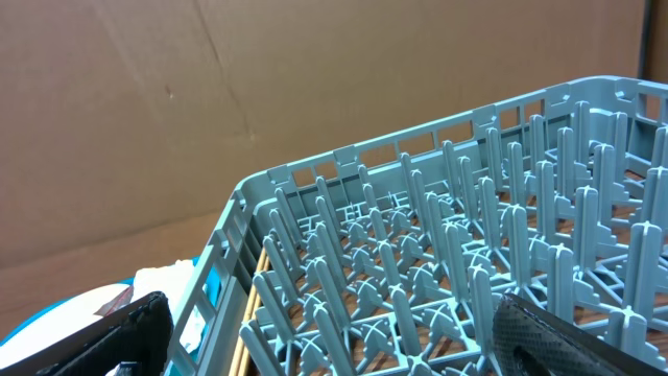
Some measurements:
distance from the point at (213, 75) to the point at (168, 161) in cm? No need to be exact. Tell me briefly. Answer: roughly 18 cm
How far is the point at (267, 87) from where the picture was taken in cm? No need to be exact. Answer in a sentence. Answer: It's about 56 cm away.
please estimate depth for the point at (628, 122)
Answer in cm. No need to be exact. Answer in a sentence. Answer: That's 38 cm.
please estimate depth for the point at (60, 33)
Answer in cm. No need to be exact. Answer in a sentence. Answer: It's roughly 52 cm from the lens.
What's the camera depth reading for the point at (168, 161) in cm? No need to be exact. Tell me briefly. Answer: 61 cm or so.
